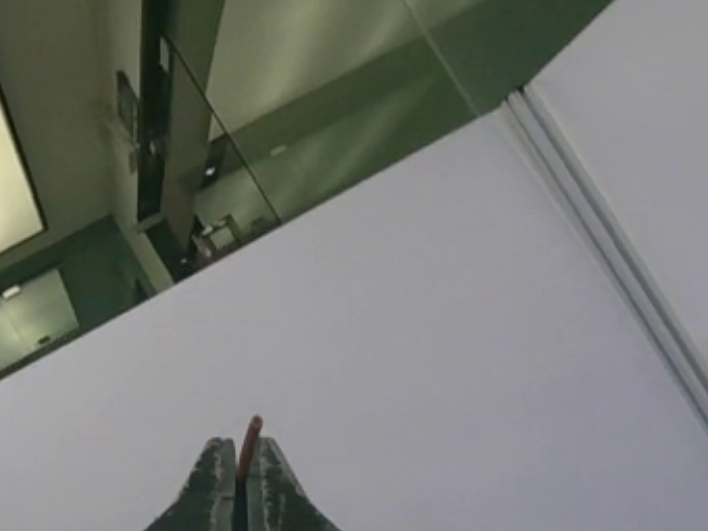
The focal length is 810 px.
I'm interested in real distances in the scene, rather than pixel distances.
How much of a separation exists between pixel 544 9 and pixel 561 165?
23.2cm

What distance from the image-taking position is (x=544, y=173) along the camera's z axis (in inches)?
38.56

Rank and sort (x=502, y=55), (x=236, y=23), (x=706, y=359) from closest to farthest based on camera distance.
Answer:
(x=706, y=359) < (x=502, y=55) < (x=236, y=23)

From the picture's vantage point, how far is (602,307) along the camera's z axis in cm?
97.1

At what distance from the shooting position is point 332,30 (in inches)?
58.66

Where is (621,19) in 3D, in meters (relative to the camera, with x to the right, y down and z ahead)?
(0.246, -0.226, 0.823)

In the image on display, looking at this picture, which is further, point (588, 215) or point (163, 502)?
point (588, 215)

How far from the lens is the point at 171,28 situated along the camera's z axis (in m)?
2.113

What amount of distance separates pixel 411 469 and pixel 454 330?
161 mm

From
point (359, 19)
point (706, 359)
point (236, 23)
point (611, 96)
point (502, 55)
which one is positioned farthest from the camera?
point (236, 23)

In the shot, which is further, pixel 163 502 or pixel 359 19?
pixel 359 19

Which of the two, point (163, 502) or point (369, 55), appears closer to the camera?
point (163, 502)

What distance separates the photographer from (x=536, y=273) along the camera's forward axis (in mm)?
957

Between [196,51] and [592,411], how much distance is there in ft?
4.864

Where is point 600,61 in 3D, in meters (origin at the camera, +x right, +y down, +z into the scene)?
(0.241, -0.200, 0.869)

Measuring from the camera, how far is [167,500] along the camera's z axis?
789 mm

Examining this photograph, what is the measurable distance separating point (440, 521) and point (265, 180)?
1.404m

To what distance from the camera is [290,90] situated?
175.7 centimetres

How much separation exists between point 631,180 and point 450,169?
18.9 centimetres

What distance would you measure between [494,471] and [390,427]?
0.417 feet

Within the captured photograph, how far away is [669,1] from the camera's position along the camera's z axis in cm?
77.2

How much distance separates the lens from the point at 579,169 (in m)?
0.962

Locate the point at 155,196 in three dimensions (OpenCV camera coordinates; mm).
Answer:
(-748, -257, 3023)
